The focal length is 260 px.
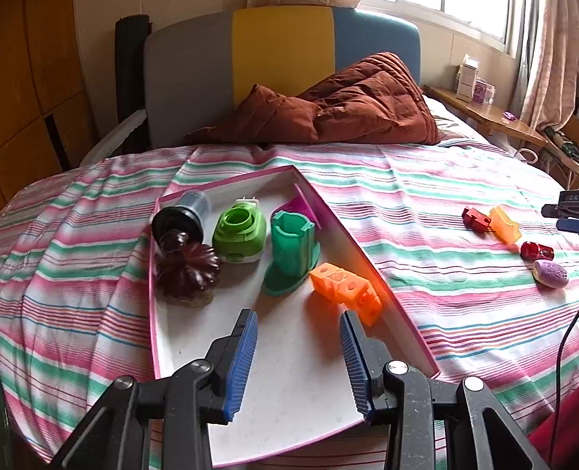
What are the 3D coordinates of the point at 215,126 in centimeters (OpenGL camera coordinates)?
(-14.0, 20.6, -45.3)

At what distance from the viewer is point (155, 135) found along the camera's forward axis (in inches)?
37.31

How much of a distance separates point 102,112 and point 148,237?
4.366ft

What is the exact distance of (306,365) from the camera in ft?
0.606

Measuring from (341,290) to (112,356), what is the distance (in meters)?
0.216

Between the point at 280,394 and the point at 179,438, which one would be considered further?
the point at 280,394

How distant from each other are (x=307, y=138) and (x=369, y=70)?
360 millimetres

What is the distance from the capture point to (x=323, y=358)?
0.189 m

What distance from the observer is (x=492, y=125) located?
73.4cm

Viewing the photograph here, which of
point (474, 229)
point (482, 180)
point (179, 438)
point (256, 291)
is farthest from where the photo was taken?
point (482, 180)

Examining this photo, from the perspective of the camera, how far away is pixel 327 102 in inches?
21.89

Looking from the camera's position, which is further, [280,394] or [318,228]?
[318,228]

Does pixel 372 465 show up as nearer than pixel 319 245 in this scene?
Yes

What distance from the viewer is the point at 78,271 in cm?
26.3

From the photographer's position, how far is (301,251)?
0.220 meters

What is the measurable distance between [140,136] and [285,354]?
3.625 ft

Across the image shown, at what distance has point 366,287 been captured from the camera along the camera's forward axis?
18.8 centimetres

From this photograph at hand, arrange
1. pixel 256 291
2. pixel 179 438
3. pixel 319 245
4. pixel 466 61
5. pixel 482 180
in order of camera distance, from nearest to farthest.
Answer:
pixel 179 438
pixel 256 291
pixel 319 245
pixel 482 180
pixel 466 61

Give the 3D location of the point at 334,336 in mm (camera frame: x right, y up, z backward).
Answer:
(37, -83, -203)

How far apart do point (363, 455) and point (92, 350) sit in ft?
0.846

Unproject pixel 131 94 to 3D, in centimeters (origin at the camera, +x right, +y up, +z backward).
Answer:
(-68.4, 61.5, -86.9)

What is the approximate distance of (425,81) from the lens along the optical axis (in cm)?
109.7

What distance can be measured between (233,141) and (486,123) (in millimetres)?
942
